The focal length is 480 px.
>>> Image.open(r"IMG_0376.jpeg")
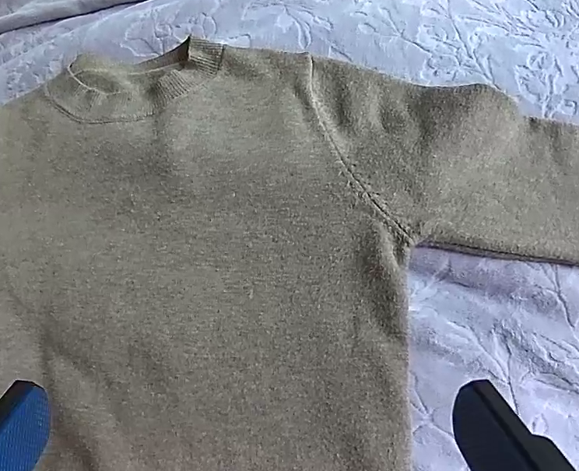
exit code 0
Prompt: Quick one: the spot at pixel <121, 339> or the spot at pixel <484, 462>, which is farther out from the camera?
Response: The spot at pixel <121, 339>

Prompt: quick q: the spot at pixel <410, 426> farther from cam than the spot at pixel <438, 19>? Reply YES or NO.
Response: NO

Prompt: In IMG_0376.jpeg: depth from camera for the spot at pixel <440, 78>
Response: Roughly 394 millimetres

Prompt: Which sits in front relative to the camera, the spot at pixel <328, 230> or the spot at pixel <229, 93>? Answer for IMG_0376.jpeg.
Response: The spot at pixel <328, 230>

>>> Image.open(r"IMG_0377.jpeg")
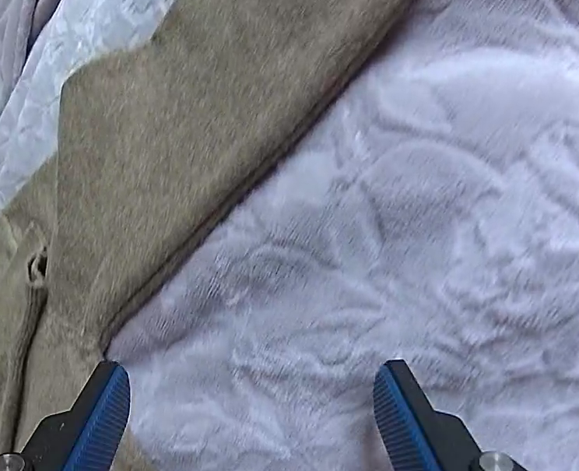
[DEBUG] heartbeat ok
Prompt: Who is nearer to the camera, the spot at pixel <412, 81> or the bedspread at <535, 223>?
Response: The bedspread at <535, 223>

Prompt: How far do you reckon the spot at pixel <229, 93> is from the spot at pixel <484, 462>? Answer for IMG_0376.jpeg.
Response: Roughly 360 millimetres

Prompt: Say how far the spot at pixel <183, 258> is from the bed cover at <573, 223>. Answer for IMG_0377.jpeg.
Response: Roughly 146 millimetres

